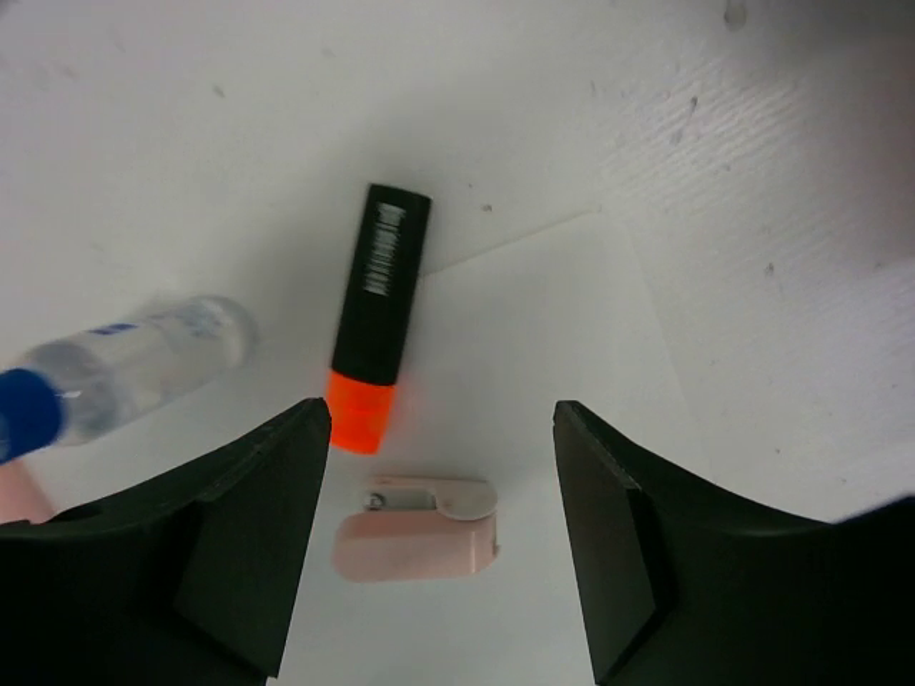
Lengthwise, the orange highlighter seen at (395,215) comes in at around 10.2 centimetres.
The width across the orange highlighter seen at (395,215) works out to 2.5 centimetres.
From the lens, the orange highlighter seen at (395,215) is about 19.8 centimetres away.
